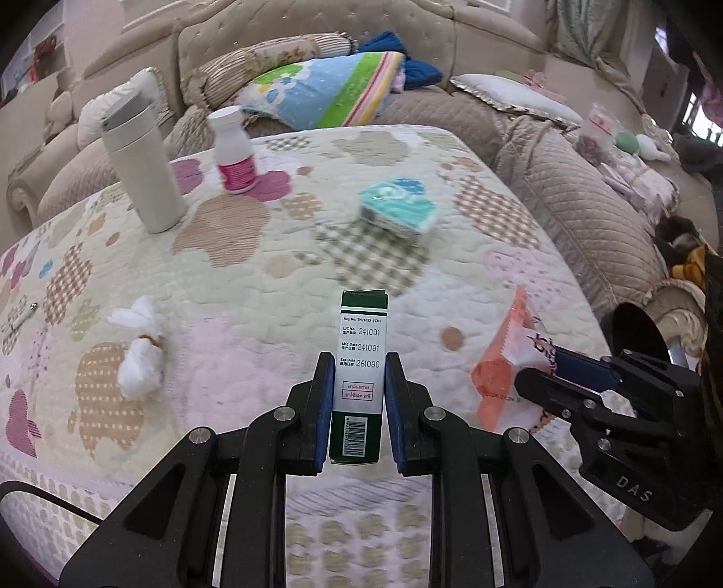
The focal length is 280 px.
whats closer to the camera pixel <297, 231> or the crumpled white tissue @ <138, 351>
crumpled white tissue @ <138, 351>
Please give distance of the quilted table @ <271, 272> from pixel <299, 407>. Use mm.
180
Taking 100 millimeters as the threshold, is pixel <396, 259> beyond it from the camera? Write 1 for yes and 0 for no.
1
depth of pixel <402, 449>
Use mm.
67
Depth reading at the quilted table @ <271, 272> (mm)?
242
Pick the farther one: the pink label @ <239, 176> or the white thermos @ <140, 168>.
pink label
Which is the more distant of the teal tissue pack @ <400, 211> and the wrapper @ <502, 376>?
teal tissue pack
